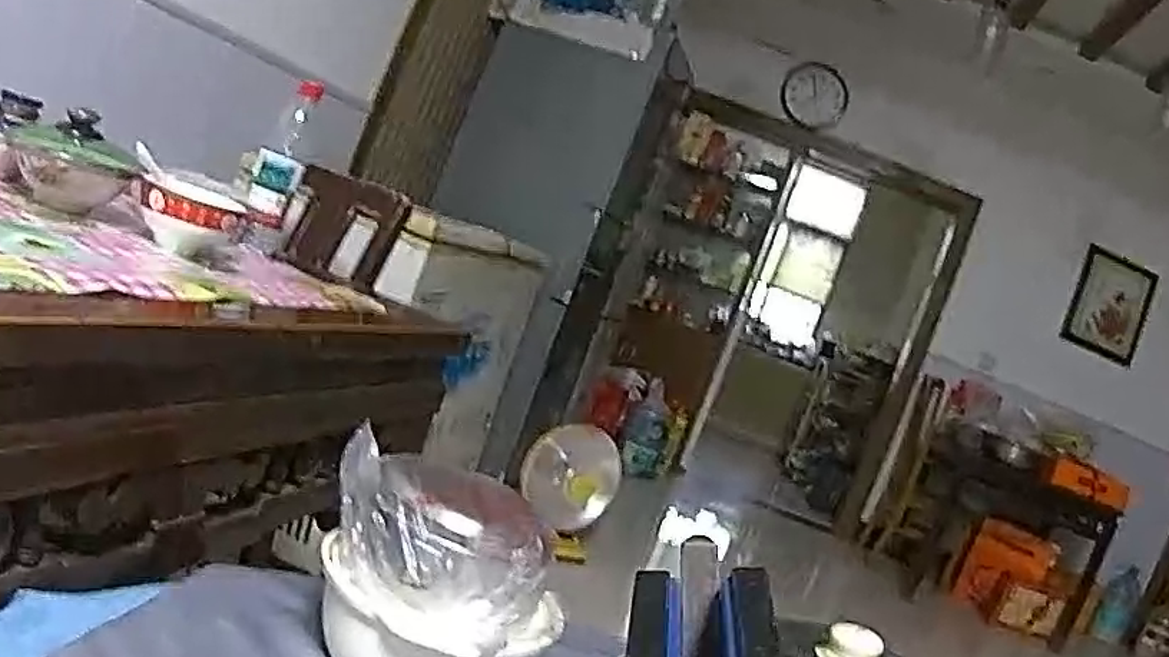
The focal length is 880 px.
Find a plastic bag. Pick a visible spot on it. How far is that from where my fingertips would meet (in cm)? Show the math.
Where the fingertips would meet: at (682, 598), depth ≈ 13.1 cm
Plastic bag: at (451, 546), depth ≈ 54.6 cm
Ahead = object depth - fingertip depth = 54.6 - 13.1 = 41.5 cm
Right of the fingertips ≈ -14.9 cm
Down from the fingertips ≈ 7.9 cm
Distance = √(ahead² + right² + down²) = √(41.5² + (-14.9)² + 7.9²) = 44.8 cm
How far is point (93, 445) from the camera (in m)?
0.479
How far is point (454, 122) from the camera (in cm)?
307.9
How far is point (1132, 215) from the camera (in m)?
4.571
